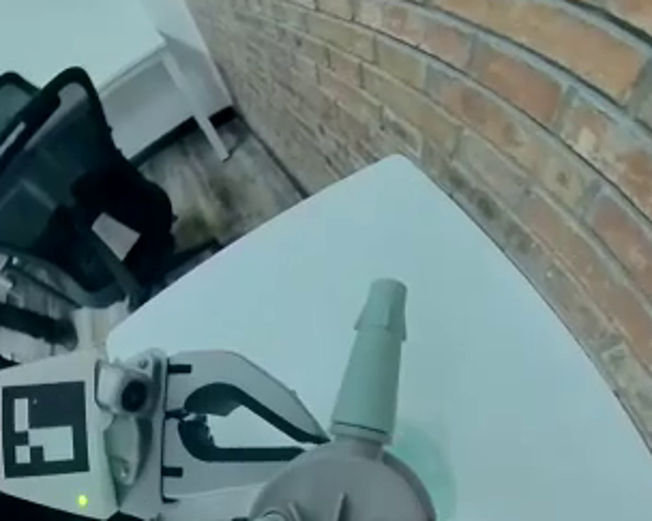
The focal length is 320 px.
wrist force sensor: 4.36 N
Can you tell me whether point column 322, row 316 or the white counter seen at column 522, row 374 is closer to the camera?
I'd say the white counter seen at column 522, row 374.

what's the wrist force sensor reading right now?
4.36 N

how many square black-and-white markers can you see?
just one

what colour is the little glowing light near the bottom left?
it's a yellowish green.

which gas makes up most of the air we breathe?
nitrogen

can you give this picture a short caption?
robot gripper at a table by a brick wall

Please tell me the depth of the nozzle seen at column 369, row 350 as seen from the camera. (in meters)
Close to 0.12 m.

